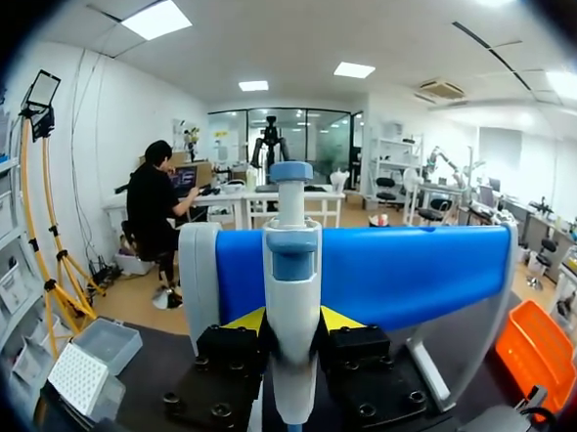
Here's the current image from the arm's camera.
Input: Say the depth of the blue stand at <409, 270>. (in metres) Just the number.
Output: 0.109
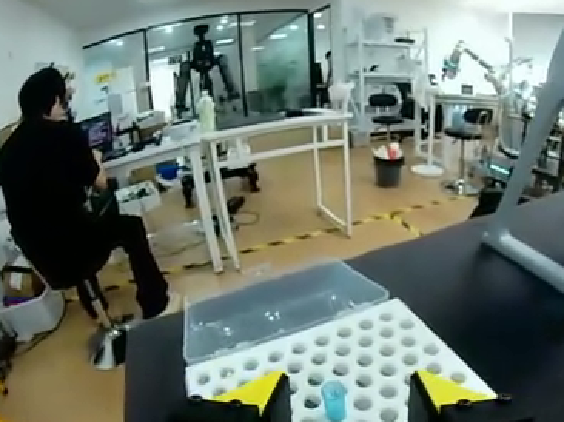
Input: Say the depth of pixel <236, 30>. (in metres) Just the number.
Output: 5.037
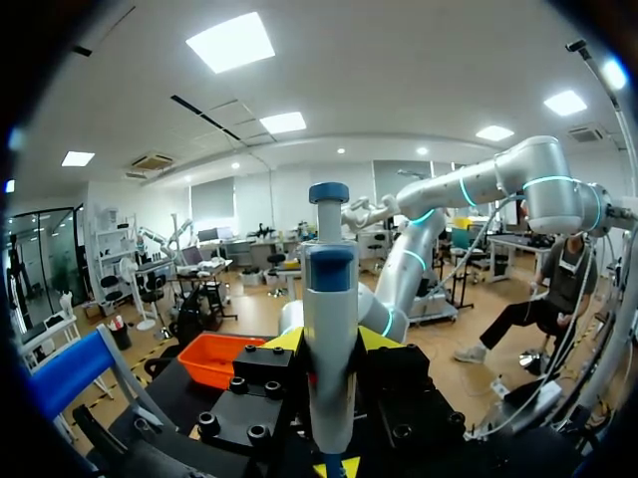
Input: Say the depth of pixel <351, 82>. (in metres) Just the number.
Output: 1.764
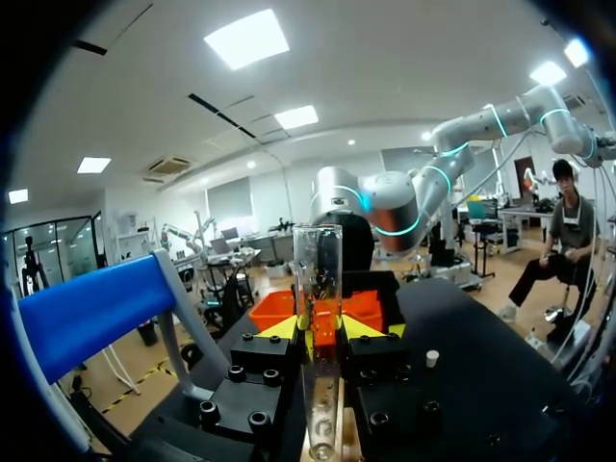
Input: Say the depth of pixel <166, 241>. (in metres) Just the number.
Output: 2.225
